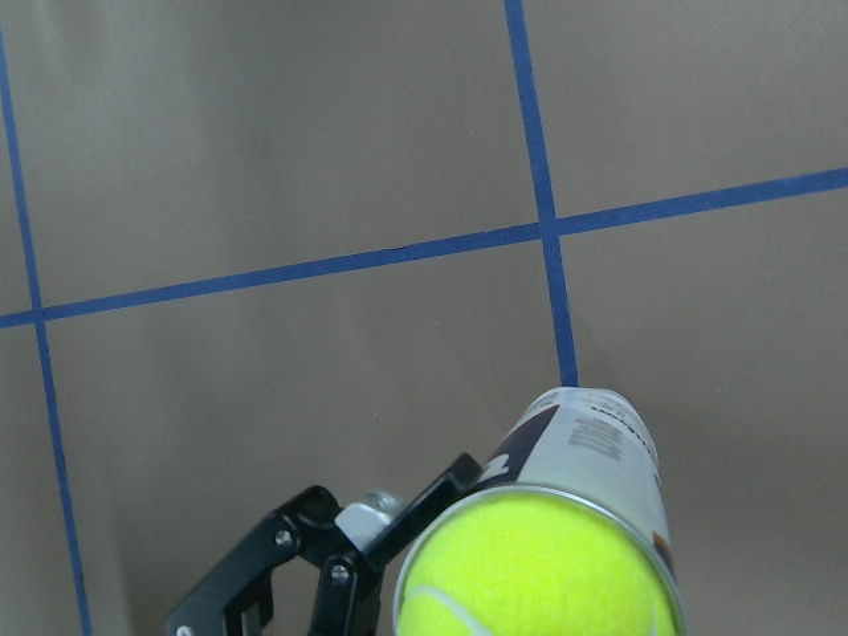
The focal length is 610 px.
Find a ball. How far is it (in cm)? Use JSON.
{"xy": [575, 566], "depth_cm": 14.5}
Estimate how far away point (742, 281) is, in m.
0.33
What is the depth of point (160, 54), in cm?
42.8
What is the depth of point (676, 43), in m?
0.33
